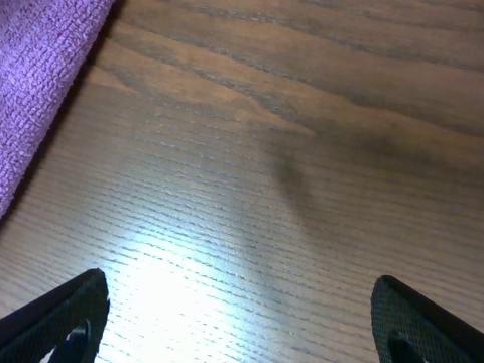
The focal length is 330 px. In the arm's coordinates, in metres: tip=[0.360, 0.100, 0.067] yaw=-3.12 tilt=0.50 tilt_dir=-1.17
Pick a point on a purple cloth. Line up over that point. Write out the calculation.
Purple cloth: at (4, 46)
Spot straight below the gripper: (268, 252)
Gap right in the picture ≈ -0.150 m
Gap up in the picture ≈ 0.114 m
Picture right, in the arm's axes = (cos(yaw), sin(yaw)) = (cos(-3.12), sin(-3.12)) = (-1.000, -0.022)
Picture up, in the arm's axes = (-sin(yaw), cos(yaw)) = (0.022, -1.000)
Move = gap right × picture right + gap up × picture up = -0.150 × (-1.000, -0.022) + 0.114 × (0.022, -1.000) = (0.153, -0.111) m
Goal = tip + move = (0.360, 0.100) + (0.153, -0.111) = (0.513, -0.011) m
Distance to move = √(0.153² + (-0.111)²) = 0.189 m
Lined up before moving (within 0.02 m)? 0.189 ≥ 0.02, so no
